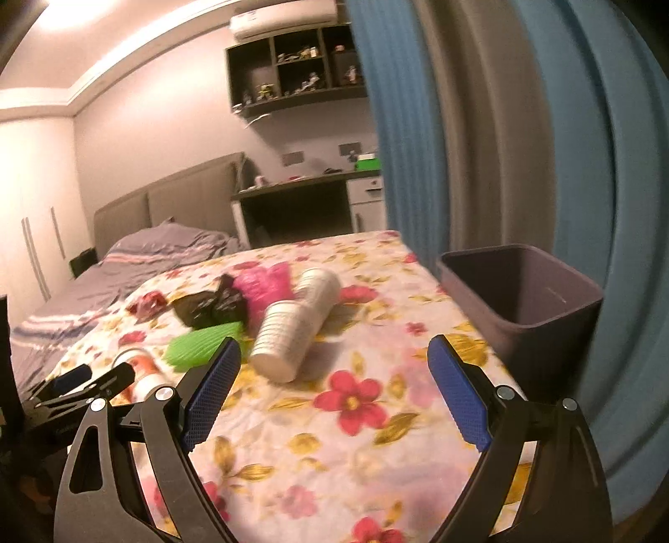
> what is distance of the white cup at (289, 334) to the camera
Around 266 mm.
> What's the camera's distance to the grey bin at (523, 301)?
Around 430 mm.
> Which is the closer of the two, pixel (250, 290) or pixel (279, 432)?
Pixel (279, 432).
> I'd like the distance from the camera to pixel (305, 448).
Around 185 mm.
> Estimate how far from the lens pixel (502, 227) is.
Around 449 mm.
> Say the depth of pixel (220, 477).
Around 154 mm.
> Which is closest to the camera between pixel (484, 269) and pixel (386, 314)?
Pixel (386, 314).
